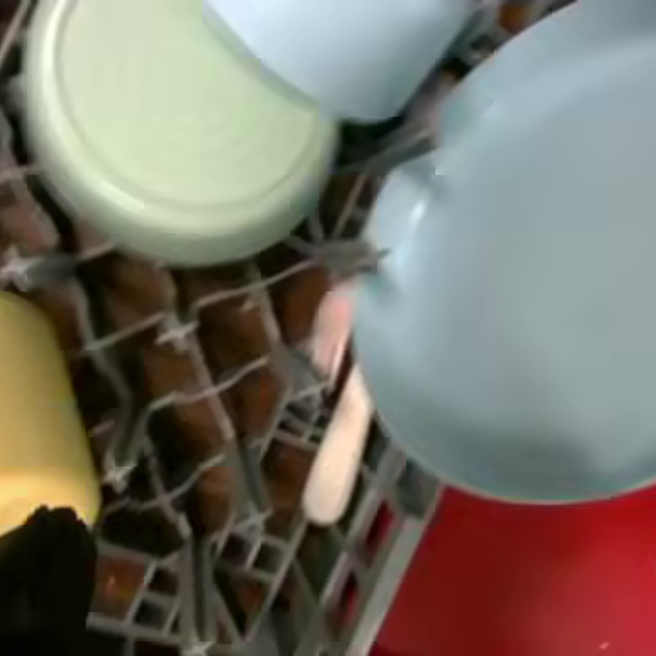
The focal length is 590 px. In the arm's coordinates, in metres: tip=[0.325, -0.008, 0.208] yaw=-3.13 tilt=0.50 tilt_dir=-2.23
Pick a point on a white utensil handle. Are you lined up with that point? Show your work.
White utensil handle: pixel (330, 483)
Where the gripper would land: (242, 370)
Error right in the image: about 0.037 m
Error up in the image: about -0.051 m
Image right, in the arm's axes = (cos(yaw), sin(yaw)) = (cos(-3.13), sin(-3.13)) = (-1.000, -0.012)
Image up, in the arm's axes = (-sin(yaw), cos(yaw)) = (0.012, -1.000)
Move = error right * image right + error up * image up = 0.037 * (-1.000, -0.012) + (-0.051) * (0.012, -1.000) = (-0.038, 0.051) m
Goal = tip + move = (0.325, -0.008) + (-0.038, 0.051) = (0.287, 0.043) m
Distance to move = sqrt((-0.038)^2 + 0.051^2) = 0.064 m
Lined up (within 0.02 m)? 0.064 >= 0.02, so no
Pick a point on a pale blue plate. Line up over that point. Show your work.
Pale blue plate: pixel (642, 225)
Where the gripper would land: (242, 370)
Error right in the image: about 0.120 m
Error up in the image: about 0.063 m
Image right, in the arm's axes = (cos(yaw), sin(yaw)) = (cos(-3.13), sin(-3.13)) = (-1.000, -0.012)
Image up, in the arm's axes = (-sin(yaw), cos(yaw)) = (0.012, -1.000)
Move = error right * image right + error up * image up = 0.120 * (-1.000, -0.012) + 0.063 * (0.012, -1.000) = (-0.119, -0.064) m
Goal = tip + move = (0.325, -0.008) + (-0.119, -0.064) = (0.206, -0.072) m
Distance to move = sqrt((-0.119)^2 + (-0.064)^2) = 0.135 m
Lined up before the move (within 0.02 m)? 0.135 >= 0.02, so no
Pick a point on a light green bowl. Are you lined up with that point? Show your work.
Light green bowl: pixel (184, 153)
Where the gripper would land: (242, 370)
Error right in the image: about -0.027 m
Error up in the image: about 0.083 m
Image right, in the arm's axes = (cos(yaw), sin(yaw)) = (cos(-3.13), sin(-3.13)) = (-1.000, -0.012)
Image up, in the arm's axes = (-sin(yaw), cos(yaw)) = (0.012, -1.000)
Move = error right * image right + error up * image up = -0.027 * (-1.000, -0.012) + 0.083 * (0.012, -1.000) = (0.028, -0.083) m
Goal = tip + move = (0.325, -0.008) + (0.028, -0.083) = (0.353, -0.091) m
Distance to move = sqrt(0.028^2 + (-0.083)^2) = 0.088 m
Lined up (within 0.02 m)? 0.088 >= 0.02, so no
